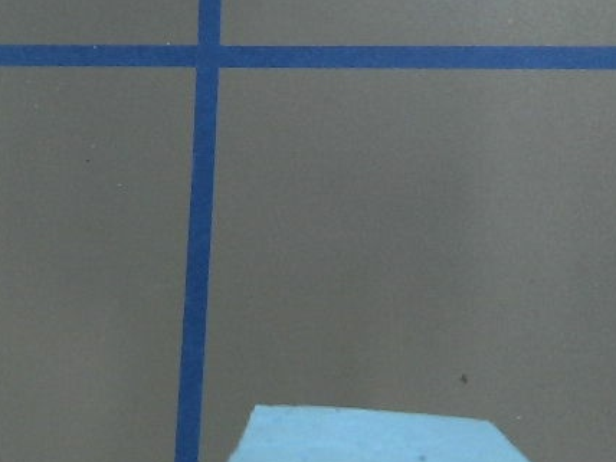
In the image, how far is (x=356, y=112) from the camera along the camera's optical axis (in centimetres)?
27.9

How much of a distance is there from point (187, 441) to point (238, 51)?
0.165 m

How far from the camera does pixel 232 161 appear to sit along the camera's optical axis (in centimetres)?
28.1

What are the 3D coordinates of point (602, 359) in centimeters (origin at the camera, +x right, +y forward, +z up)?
(11.6, 26.1, -5.0)

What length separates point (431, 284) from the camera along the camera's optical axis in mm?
269

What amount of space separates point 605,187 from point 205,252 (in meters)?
0.166

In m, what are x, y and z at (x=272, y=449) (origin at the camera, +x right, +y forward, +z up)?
(-0.007, 0.126, -0.041)

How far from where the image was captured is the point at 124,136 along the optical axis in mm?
286

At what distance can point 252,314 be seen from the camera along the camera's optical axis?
27.4 centimetres

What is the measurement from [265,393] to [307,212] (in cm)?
7.6

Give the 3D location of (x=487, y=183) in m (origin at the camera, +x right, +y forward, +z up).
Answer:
(0.073, 0.272, 0.019)

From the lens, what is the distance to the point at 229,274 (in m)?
0.277

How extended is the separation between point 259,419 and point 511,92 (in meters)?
0.189

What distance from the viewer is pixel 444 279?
26.9 centimetres

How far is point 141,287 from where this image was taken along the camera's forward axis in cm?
27.9

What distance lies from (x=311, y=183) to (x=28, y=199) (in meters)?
0.123

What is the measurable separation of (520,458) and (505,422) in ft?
0.447

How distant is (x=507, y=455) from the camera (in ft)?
0.440
